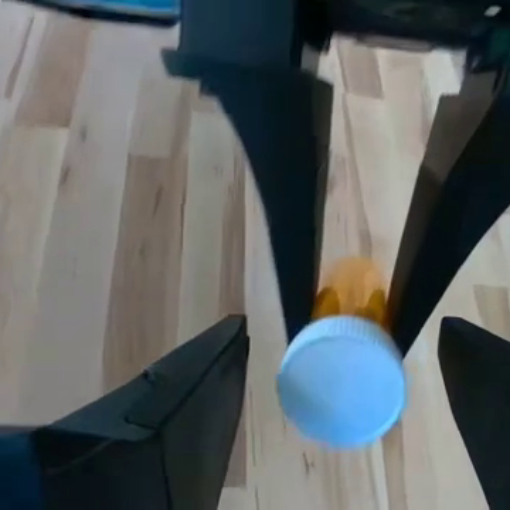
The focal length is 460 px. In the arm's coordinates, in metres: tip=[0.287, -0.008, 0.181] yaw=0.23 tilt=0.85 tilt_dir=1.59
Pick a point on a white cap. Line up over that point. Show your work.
White cap: at (343, 383)
Where the gripper would land: (352, 338)
Offset right in the image ≈ -0.008 m
Offset up in the image ≈ -0.015 m
Image right, in the arm's axes = (cos(yaw), sin(yaw)) = (cos(0.23), sin(0.23)) = (0.974, 0.228)
Image up, in the arm's axes = (-sin(yaw), cos(yaw)) = (-0.228, 0.974)
Move = offset right · image right + offset up · image up = -0.008 · (0.974, 0.228) + (-0.015) · (-0.228, 0.974) = (-0.004, -0.016) m
New position = tip + move = (0.287, -0.008) + (-0.004, -0.016) = (0.283, -0.024) m
Length of the move = √((-0.004)² + (-0.016)²) = 0.016 m
Lined up before the move (within 0.02 m)? 0.016 < 0.02, so yes
